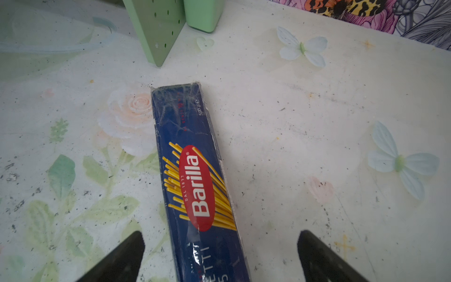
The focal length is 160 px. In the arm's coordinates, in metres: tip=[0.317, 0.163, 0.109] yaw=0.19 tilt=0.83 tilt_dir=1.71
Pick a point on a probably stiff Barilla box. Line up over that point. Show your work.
Probably stiff Barilla box: at (209, 256)
Where the gripper would land: (216, 229)
Error right in the picture ≈ -0.006 m
Error up in the picture ≈ -0.020 m
Picture right, in the arm's axes = (cos(yaw), sin(yaw)) = (cos(0.19), sin(0.19)) = (0.982, 0.189)
Picture up, in the arm's axes = (-sin(yaw), cos(yaw)) = (-0.189, 0.982)
Move = error right × picture right + error up × picture up = -0.006 × (0.982, 0.189) + (-0.020) × (-0.189, 0.982) = (-0.002, -0.021) m
New position = tip + move = (0.317, 0.163) + (-0.002, -0.021) = (0.315, 0.142) m
Length of the move = √((-0.002)² + (-0.021)²) = 0.021 m
Lined up already (within 0.02 m)? 0.021 ≥ 0.02, so no
